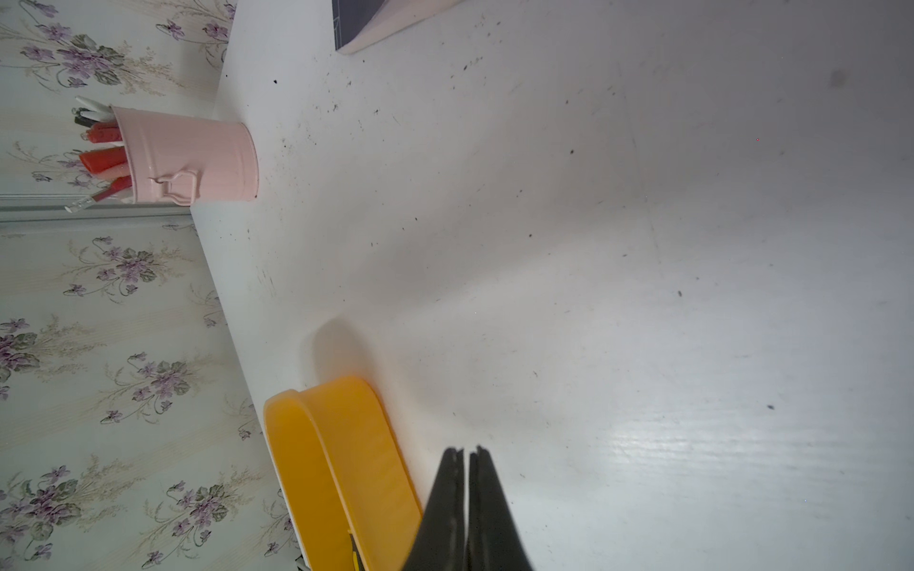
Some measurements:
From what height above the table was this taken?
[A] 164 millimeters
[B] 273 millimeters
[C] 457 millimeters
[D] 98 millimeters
A
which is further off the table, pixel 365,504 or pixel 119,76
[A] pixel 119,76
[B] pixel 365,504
A
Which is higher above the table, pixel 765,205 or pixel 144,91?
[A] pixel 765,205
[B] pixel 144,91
B
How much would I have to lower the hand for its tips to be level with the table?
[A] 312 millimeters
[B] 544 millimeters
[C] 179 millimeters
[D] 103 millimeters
D
